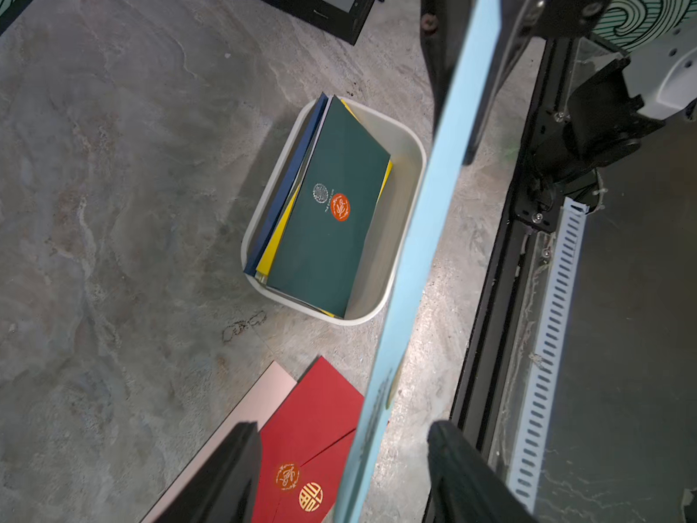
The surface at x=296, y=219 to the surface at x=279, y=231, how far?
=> About 2.1 centimetres.
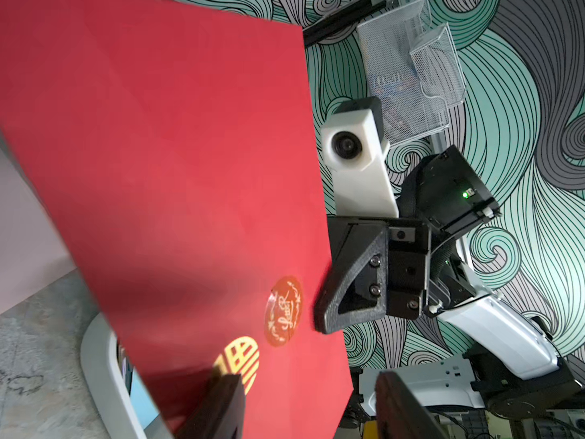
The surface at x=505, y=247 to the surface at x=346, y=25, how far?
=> About 67.3 centimetres.
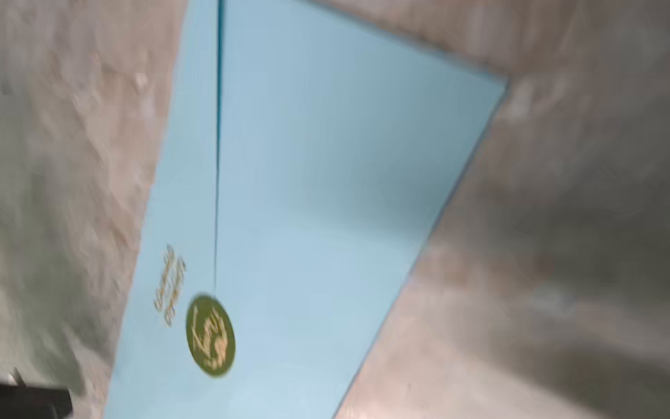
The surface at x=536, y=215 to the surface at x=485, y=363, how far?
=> About 3.5 centimetres.
